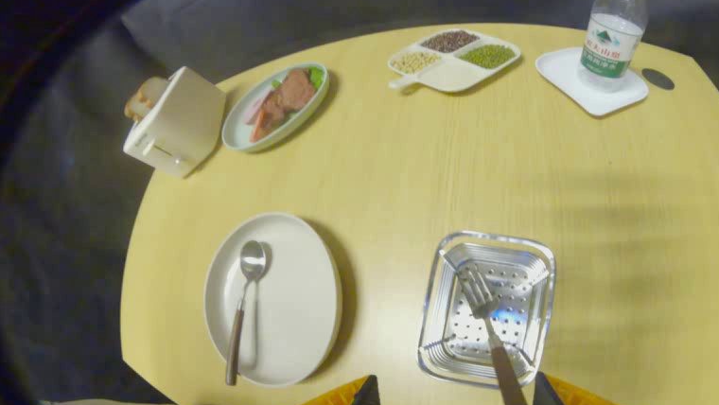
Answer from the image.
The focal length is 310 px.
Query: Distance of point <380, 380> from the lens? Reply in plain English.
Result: The camera sees point <380, 380> at a depth of 10.4 inches.
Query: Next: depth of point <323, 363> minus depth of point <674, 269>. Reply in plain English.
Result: Taking point <674, 269> as the reference, point <323, 363> is farther away by 4.7 inches.
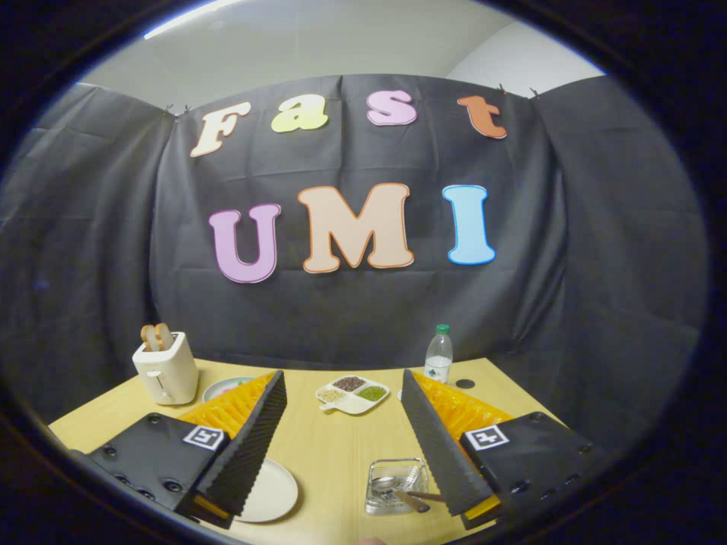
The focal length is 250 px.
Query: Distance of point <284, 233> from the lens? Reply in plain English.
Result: The camera sees point <284, 233> at a depth of 30.5 inches.
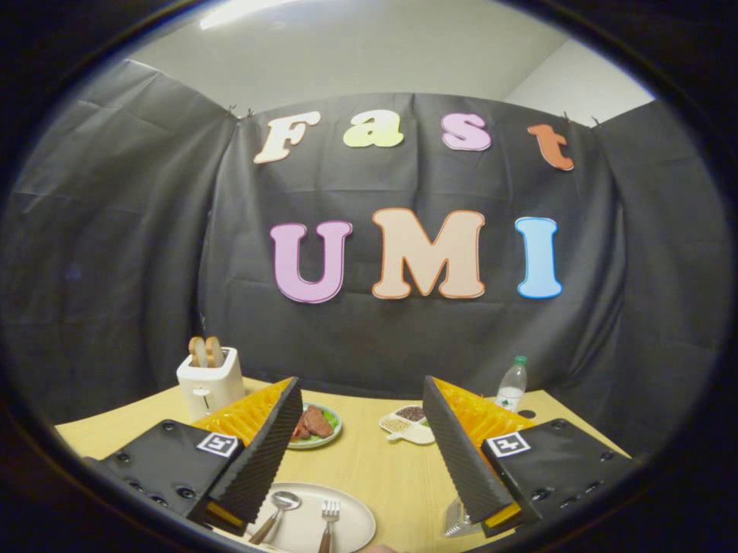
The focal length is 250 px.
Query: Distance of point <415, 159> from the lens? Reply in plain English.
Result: The camera sees point <415, 159> at a depth of 29.9 inches.
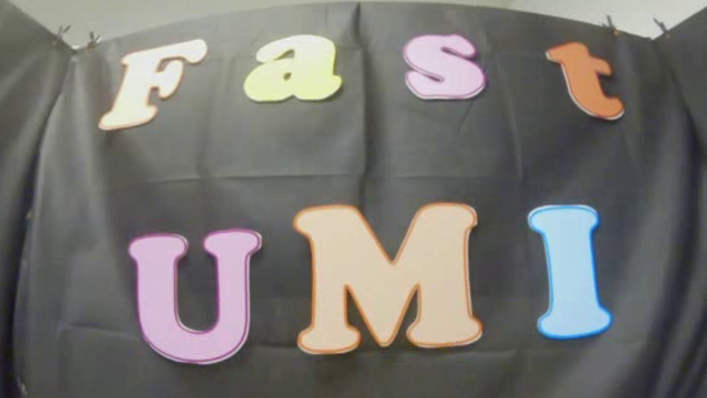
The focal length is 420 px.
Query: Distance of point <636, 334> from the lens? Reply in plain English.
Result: The camera sees point <636, 334> at a depth of 26.8 inches.
